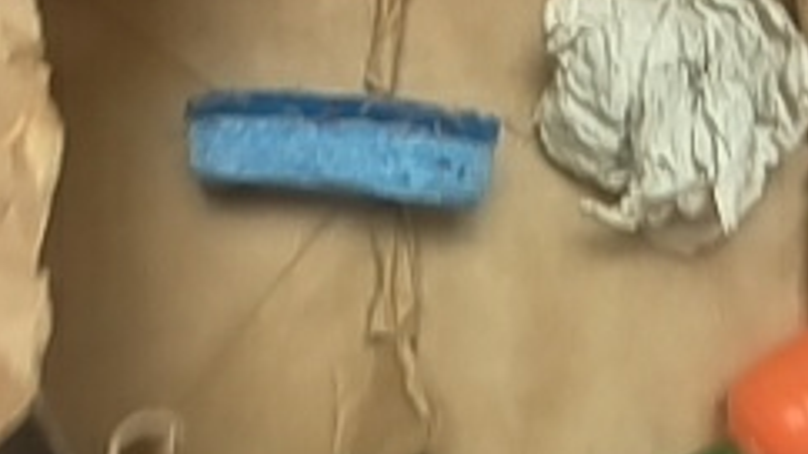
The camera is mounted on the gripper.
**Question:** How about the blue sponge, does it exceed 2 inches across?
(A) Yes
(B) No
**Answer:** B

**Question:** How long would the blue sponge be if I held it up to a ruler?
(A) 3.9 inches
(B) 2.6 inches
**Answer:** B

